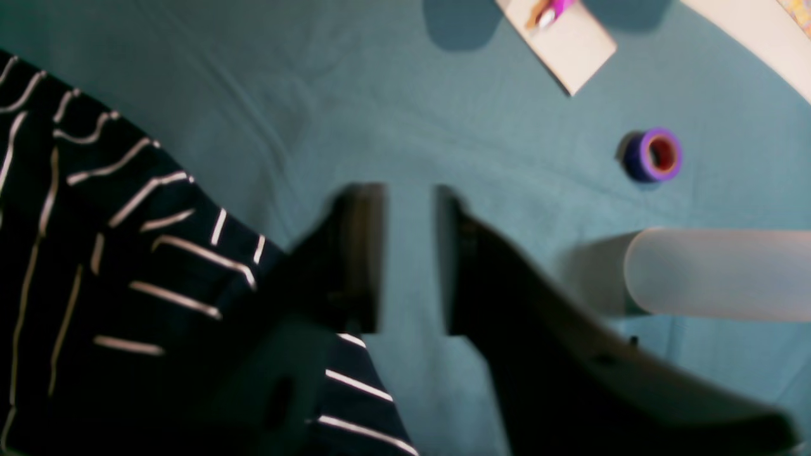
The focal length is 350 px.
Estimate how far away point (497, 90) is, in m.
0.297
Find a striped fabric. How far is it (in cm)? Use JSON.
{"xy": [134, 265], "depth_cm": 20.4}
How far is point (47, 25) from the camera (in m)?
0.209
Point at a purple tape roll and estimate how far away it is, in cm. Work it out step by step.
Pixel: (651, 160)
Edges: (625, 154), (682, 154)
Apparent span = 682 - 625 = 57 px
Physical span ≈ 5.6 cm
Distance from the camera = focal length · physical span / apparent span = 350 · 5.6 / 57 = 34.4 cm
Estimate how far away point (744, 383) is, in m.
0.369
